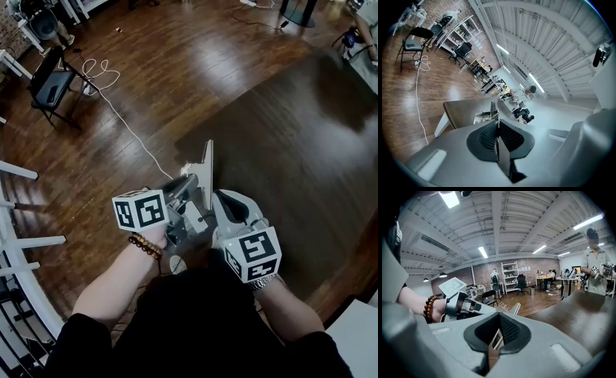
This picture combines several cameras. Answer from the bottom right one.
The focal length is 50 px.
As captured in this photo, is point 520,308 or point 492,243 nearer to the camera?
point 520,308

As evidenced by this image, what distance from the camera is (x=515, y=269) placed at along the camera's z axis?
3.40m

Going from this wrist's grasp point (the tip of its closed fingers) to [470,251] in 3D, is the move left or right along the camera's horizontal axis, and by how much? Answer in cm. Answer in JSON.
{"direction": "left", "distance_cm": 176.9}

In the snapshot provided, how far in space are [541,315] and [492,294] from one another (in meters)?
1.40

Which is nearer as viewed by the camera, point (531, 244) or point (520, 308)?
point (520, 308)

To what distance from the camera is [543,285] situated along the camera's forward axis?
12.344 ft

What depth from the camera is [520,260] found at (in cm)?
396.8

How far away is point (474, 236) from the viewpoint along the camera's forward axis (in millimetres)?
1713

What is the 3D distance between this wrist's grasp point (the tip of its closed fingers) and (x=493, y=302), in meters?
1.64

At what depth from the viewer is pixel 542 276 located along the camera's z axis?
288.5cm

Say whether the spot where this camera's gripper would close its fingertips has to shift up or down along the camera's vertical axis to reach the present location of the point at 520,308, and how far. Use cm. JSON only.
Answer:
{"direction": "down", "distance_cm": 71.2}

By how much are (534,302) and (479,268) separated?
13.116 ft

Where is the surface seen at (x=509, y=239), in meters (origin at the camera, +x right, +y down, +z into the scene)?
(0.492, -2.405, 2.401)

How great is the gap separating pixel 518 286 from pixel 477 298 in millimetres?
2745

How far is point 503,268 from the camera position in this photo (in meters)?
3.56

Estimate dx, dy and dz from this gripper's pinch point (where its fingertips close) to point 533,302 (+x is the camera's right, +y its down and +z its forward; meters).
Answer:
(1.267, 0.610, 1.738)

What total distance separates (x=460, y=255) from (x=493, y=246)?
1.77 meters

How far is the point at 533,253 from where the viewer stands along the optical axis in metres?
3.06

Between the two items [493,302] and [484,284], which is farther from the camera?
[484,284]

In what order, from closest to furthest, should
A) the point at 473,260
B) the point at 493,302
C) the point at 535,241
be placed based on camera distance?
the point at 493,302 < the point at 535,241 < the point at 473,260

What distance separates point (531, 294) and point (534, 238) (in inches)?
123.07

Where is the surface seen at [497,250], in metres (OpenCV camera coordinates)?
(-0.129, -1.957, 2.743)

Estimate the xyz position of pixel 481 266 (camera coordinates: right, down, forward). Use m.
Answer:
(-1.356, -1.426, 3.919)

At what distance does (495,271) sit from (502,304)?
167.8cm

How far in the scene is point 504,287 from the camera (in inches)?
154.18

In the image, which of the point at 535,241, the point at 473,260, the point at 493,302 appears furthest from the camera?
the point at 473,260

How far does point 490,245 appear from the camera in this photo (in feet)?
8.67
